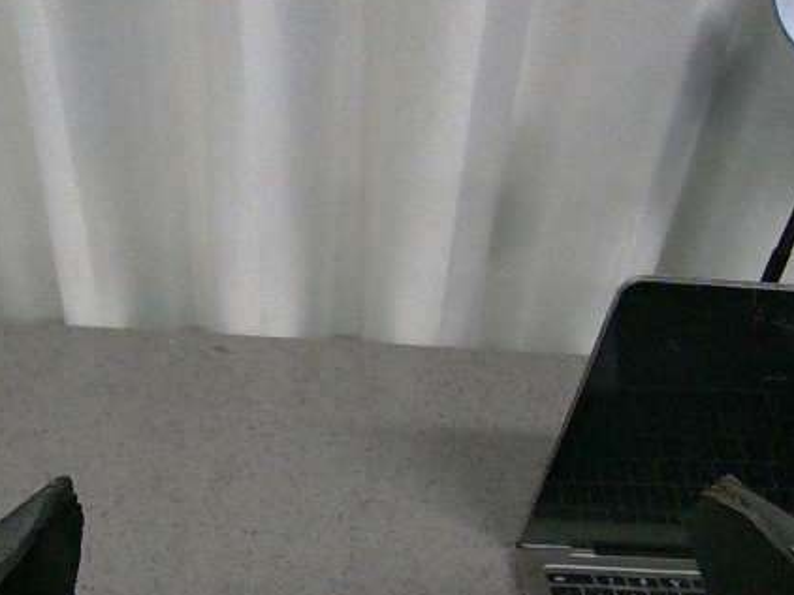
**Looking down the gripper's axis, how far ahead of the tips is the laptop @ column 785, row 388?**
213mm

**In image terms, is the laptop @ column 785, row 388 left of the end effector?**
No

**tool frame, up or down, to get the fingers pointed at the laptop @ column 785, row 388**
Down

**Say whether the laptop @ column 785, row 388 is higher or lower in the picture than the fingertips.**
Higher

